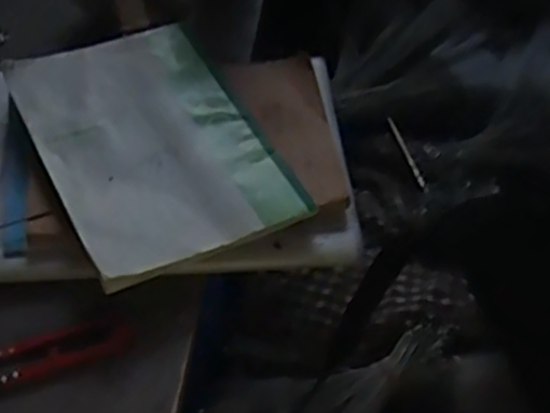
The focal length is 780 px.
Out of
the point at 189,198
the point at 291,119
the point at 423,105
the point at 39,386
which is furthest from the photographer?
the point at 423,105

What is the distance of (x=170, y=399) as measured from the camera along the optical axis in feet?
1.388

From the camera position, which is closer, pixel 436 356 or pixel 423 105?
pixel 436 356

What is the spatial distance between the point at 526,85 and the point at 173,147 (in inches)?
14.63

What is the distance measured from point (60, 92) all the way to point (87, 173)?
2.96 inches

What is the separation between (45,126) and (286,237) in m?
0.171

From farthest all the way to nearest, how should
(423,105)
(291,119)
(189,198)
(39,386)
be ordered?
1. (423,105)
2. (291,119)
3. (189,198)
4. (39,386)

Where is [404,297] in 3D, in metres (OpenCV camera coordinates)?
(0.099, 0.069, 0.593)

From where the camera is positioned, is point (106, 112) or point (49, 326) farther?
point (106, 112)

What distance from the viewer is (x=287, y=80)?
55.0 cm

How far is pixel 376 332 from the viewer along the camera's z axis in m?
0.575

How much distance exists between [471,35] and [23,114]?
451 mm

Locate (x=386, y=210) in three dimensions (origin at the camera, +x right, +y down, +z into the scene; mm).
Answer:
(97, 4, 677)

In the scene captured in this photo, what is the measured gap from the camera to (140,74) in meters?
0.540

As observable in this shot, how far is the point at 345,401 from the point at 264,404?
0.190 ft

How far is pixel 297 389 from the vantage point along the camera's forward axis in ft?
1.824

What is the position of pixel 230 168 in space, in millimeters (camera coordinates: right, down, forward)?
(-28, -24, 493)

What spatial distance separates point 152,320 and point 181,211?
6.8cm

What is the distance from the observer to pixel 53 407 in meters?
0.412

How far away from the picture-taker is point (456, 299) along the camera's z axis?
23.05 inches

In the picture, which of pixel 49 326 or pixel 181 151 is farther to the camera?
pixel 181 151

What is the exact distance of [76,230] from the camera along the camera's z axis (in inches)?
17.68

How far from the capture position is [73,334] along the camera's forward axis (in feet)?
1.443
